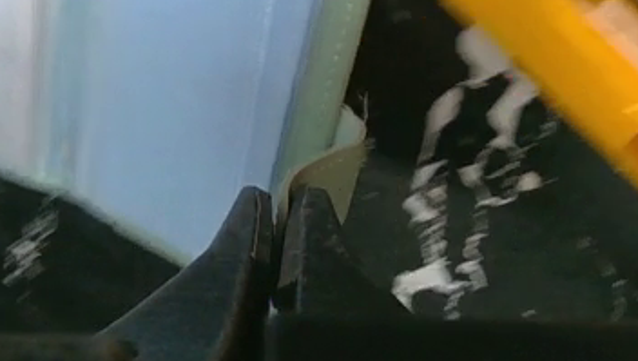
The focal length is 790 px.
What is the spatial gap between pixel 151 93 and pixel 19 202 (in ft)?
0.221

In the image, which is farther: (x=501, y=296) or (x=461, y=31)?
(x=501, y=296)

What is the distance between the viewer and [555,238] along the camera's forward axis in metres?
0.197

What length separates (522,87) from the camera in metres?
0.183

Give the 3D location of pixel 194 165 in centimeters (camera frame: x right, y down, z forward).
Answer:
(-3.4, -0.4, 21.4)

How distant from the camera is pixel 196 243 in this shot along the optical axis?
226 mm

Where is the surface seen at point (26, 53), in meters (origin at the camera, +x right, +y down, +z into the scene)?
(-0.081, -0.035, 0.215)

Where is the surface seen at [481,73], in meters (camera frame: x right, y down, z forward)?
(0.038, -0.025, 0.184)

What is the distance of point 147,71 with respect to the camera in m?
0.206

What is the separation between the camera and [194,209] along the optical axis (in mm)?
220

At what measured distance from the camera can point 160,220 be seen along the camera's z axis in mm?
227

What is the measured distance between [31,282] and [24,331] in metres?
0.021

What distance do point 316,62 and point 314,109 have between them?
12 mm

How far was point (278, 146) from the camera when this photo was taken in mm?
203

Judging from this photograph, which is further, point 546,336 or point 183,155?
point 183,155

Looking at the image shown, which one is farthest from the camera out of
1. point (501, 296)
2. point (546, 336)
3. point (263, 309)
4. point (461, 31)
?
point (501, 296)

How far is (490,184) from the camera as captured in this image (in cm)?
19.6

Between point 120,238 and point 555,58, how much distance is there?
0.168m

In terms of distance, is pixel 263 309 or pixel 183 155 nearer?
pixel 263 309

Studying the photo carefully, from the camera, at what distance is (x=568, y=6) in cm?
9.8

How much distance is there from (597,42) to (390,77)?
0.094m

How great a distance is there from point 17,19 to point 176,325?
15.7 cm

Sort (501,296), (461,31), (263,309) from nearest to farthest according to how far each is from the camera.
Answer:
(263,309) → (461,31) → (501,296)
